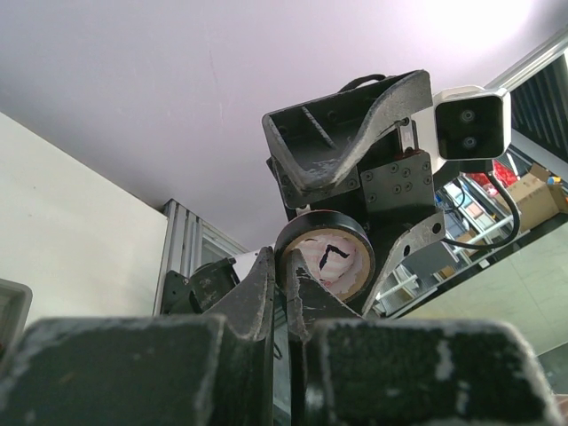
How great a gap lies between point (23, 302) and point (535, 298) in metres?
4.467

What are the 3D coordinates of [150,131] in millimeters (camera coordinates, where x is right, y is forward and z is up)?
(-271, 684, 163)

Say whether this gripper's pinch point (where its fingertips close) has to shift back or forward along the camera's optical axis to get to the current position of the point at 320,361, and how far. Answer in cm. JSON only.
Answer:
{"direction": "back", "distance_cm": 11.7}

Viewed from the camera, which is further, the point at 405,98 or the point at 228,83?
the point at 228,83

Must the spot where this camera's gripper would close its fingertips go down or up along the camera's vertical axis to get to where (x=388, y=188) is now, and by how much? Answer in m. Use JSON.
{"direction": "up", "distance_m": 0.035}

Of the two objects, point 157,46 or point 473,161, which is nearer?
point 473,161

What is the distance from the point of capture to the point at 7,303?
38.5 cm

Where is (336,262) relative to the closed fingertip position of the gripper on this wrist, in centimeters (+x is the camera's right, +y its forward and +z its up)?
(2.4, 0.0, -0.3)

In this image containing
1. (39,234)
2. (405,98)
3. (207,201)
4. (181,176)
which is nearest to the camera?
(405,98)

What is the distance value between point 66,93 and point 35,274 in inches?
13.58

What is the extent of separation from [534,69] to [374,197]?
0.760 meters

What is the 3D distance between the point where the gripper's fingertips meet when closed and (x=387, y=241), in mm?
84

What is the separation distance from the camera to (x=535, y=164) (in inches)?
136.57

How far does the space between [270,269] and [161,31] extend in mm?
605

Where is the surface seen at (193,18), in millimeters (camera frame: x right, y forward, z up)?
(-158, 576, 329)

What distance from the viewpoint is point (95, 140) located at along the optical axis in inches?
26.45

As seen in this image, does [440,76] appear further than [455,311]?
No

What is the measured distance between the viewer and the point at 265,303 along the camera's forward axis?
86 mm

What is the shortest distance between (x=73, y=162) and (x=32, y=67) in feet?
0.547

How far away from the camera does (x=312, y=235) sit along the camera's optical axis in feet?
0.451

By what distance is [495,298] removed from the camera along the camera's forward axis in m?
3.656

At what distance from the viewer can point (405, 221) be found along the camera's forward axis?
0.759ft

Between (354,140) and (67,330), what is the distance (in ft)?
0.474

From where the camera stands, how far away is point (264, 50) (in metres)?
0.628

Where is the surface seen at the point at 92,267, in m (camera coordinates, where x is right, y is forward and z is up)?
(-0.294, 0.519, -0.082)

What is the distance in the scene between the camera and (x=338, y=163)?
0.470 ft

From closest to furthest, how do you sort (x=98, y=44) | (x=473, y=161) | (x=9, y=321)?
(x=473, y=161) < (x=9, y=321) < (x=98, y=44)
